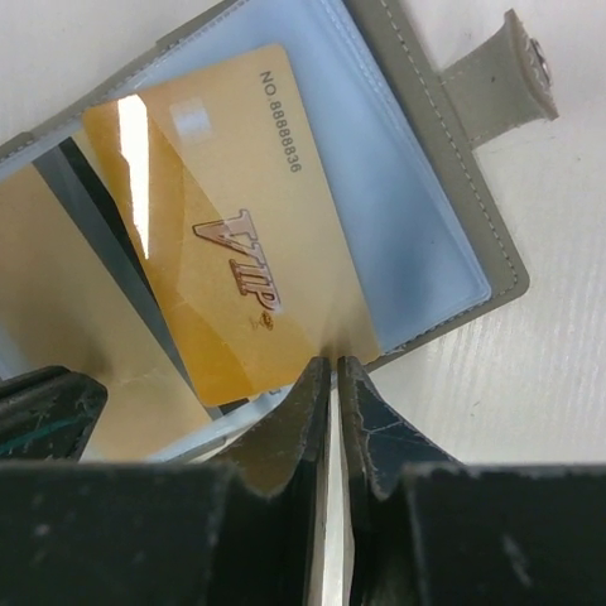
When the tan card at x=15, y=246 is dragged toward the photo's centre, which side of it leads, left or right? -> Right.
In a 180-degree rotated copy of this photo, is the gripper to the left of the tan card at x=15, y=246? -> Yes.
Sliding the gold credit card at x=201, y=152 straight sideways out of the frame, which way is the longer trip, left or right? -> Right.
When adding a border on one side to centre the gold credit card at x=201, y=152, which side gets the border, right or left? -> Left.
